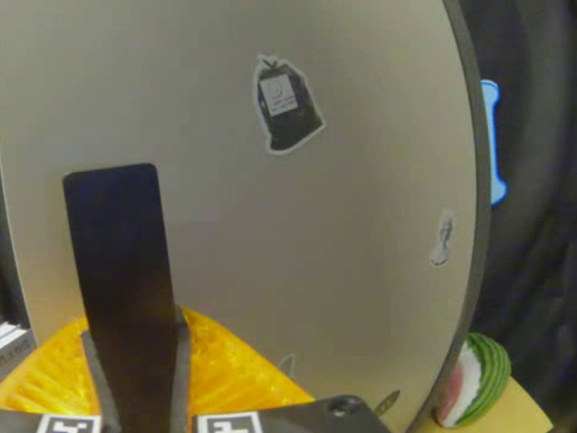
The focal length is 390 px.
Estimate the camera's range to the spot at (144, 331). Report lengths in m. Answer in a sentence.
From the lens, the spot at (144, 331) is about 0.124 meters away.
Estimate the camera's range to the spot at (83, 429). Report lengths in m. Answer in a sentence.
From the lens, the spot at (83, 429) is about 0.066 meters away.
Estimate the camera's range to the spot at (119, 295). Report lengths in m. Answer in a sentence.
From the lens, the spot at (119, 295) is about 0.120 meters away.
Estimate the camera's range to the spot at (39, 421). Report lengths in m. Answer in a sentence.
From the lens, the spot at (39, 421) is about 0.064 meters away.
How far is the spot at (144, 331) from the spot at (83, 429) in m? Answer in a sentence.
distance from the spot at (144, 331) to the spot at (83, 429) is roughly 0.059 meters
